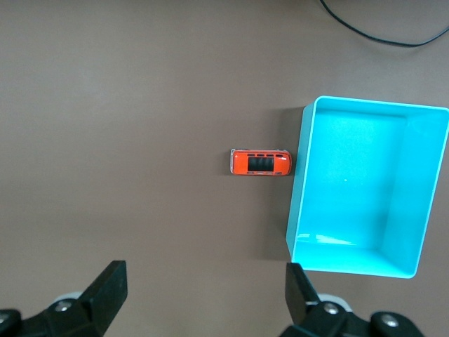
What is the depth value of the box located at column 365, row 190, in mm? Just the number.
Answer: 588
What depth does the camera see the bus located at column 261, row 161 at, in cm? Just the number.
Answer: 51.9
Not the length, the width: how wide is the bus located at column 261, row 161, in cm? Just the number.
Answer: 4.6
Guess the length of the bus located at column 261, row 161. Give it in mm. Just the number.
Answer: 118
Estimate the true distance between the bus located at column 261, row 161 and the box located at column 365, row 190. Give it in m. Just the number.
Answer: 0.253
